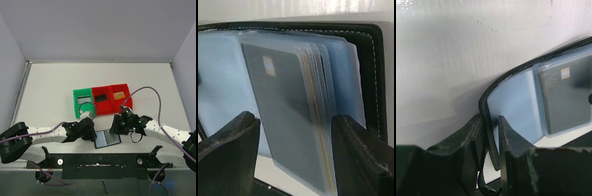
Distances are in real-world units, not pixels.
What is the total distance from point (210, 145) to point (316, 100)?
64mm

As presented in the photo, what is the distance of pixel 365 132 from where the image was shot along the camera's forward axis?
0.11 m

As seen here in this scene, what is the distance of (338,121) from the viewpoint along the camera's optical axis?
129 millimetres

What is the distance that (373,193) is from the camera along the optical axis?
70 mm

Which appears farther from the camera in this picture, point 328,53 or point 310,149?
point 310,149

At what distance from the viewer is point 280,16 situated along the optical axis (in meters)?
0.17

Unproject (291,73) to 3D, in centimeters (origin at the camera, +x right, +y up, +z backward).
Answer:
(-0.2, 1.2, -14.9)

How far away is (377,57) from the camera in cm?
14.1

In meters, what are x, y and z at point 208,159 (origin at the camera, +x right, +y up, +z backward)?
(-0.024, -0.017, -0.085)

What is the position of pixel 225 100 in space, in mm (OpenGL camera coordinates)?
(-49, -1, -211)

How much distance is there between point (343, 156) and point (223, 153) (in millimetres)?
46

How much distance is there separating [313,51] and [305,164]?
0.08 meters

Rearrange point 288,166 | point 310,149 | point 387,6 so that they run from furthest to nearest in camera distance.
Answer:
point 288,166 > point 310,149 > point 387,6

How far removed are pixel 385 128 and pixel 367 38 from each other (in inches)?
2.02

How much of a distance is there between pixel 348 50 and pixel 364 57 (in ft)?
0.04

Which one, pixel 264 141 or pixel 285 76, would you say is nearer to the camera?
pixel 285 76

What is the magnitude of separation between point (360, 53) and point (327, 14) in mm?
28

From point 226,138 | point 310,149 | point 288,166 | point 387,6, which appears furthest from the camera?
point 288,166

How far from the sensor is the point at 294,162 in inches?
7.49

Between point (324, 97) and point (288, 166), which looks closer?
point (324, 97)

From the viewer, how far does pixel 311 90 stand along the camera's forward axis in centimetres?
14.5

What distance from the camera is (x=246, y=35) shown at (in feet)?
0.56

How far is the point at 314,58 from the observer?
0.14m
